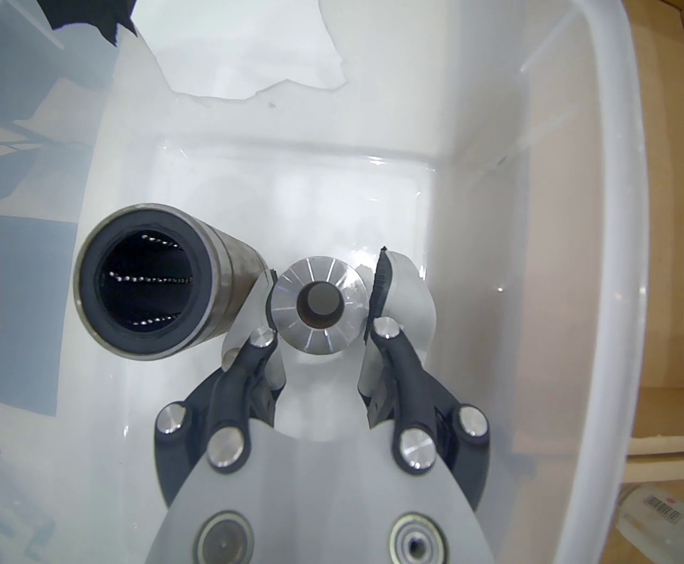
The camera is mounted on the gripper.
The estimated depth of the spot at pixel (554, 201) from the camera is 3 inches.
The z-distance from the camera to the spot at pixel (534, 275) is 3 inches.
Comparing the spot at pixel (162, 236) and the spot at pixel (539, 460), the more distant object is the spot at pixel (162, 236).
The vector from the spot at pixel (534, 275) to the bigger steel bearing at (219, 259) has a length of 4 inches.
